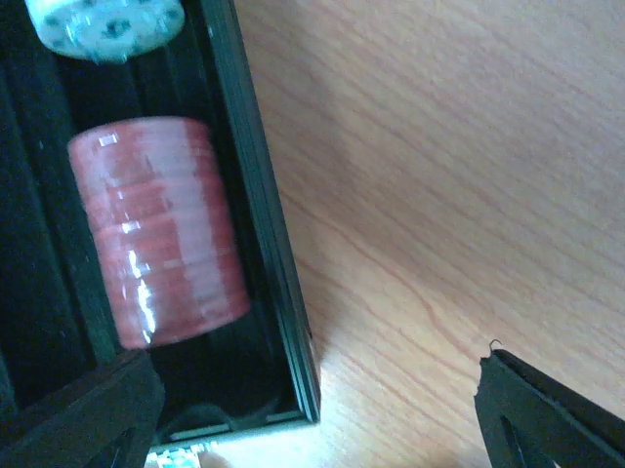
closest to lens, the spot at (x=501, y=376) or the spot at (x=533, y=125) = spot at (x=501, y=376)
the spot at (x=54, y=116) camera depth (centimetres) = 12
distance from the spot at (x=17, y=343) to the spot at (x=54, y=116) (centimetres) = 8
